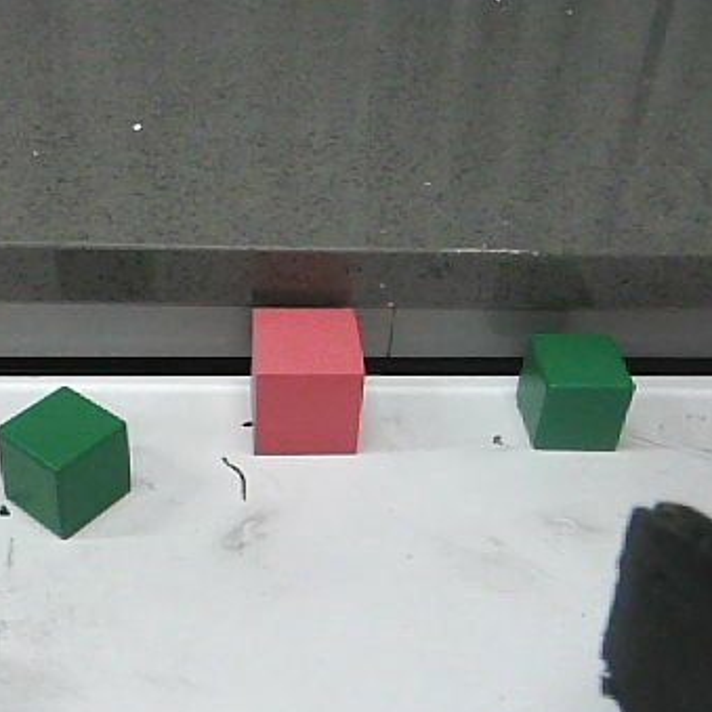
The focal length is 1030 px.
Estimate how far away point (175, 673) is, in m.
0.462
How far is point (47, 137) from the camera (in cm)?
67.9
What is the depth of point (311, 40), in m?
0.841
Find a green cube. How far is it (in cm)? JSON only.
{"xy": [64, 463], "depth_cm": 50.0}
